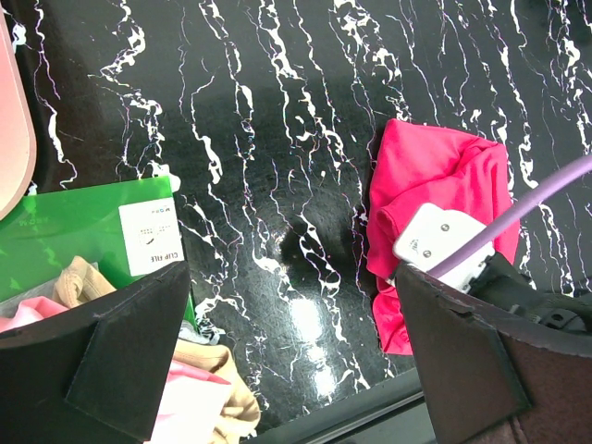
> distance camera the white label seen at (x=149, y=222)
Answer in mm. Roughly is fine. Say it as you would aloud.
three hundred fifty-six millimetres
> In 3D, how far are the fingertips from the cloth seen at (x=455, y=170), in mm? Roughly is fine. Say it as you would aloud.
three hundred sixty-one millimetres
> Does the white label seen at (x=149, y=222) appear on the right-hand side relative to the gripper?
nope
